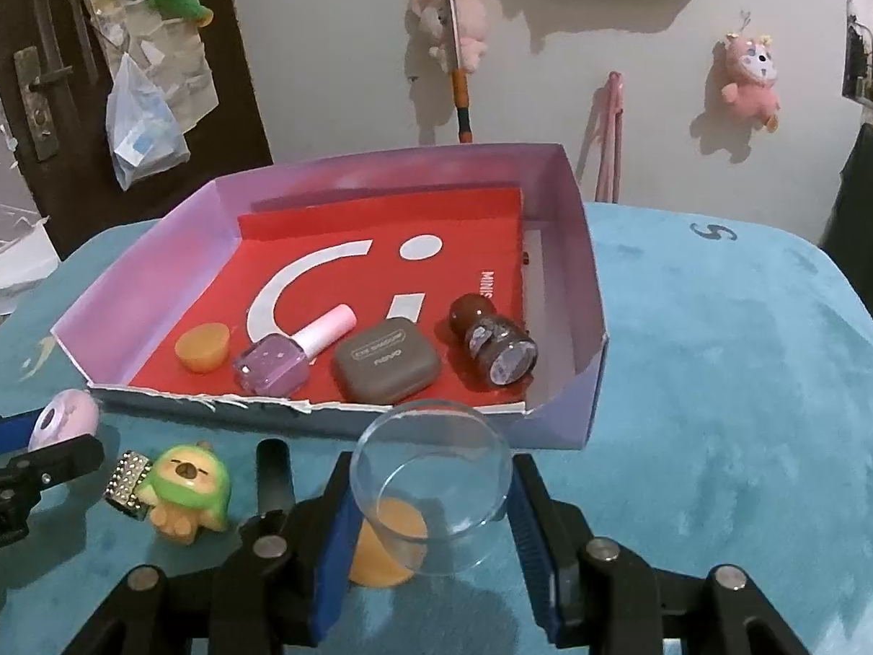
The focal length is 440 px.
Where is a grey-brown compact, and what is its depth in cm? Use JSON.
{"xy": [387, 362], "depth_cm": 21.8}
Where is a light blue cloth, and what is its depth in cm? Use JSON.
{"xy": [759, 433], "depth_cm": 17.4}
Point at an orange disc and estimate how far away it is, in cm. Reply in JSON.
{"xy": [375, 570], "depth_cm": 14.6}
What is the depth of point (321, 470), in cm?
19.8
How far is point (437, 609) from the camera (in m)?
0.146
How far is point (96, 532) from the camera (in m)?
0.176
